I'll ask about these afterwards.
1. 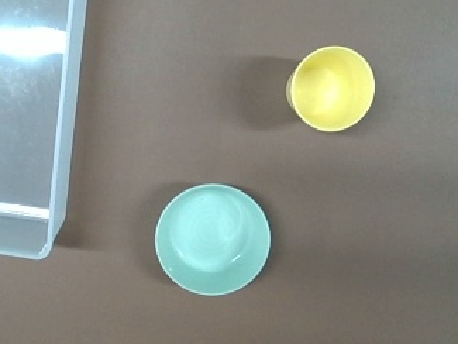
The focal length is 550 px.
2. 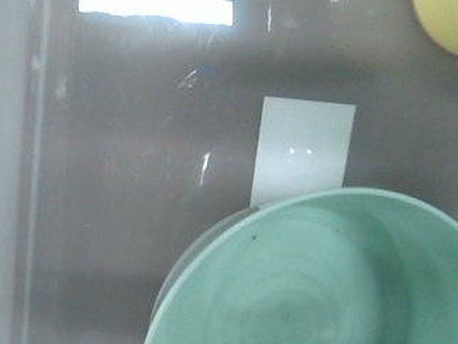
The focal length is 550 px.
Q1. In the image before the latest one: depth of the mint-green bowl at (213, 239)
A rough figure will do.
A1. 61cm

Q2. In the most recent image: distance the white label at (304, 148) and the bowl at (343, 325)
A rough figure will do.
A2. 7cm

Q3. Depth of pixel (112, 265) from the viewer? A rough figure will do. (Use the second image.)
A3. 23cm

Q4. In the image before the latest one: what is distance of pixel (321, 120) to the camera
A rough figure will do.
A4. 58cm

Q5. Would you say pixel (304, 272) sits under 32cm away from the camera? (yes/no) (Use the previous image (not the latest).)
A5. no

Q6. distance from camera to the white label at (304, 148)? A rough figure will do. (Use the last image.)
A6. 22cm

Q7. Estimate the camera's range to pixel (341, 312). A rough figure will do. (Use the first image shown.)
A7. 63cm

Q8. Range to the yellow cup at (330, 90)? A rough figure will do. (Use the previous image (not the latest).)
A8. 59cm

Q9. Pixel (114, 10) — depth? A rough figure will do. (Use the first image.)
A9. 57cm

